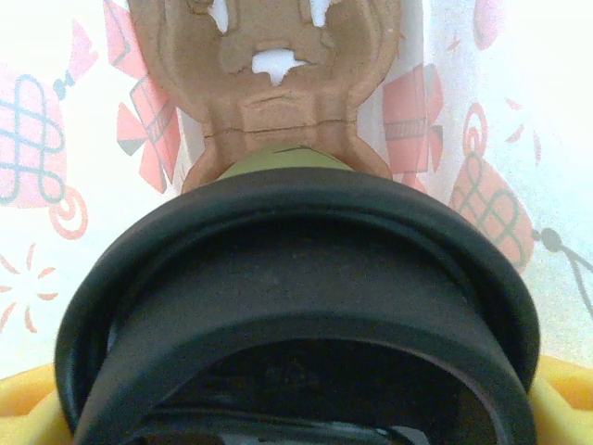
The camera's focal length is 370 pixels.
Input: Range to the takeout coffee at (296, 278)? Use millimetres. Just the number.
Output: 50
Input: Camera distance of the surface at (298, 383)? Use millimetres. Just the number.
Output: 64
Input: The surface at (283, 417) is how far from the camera? Use millimetres. Just the number.
Output: 64
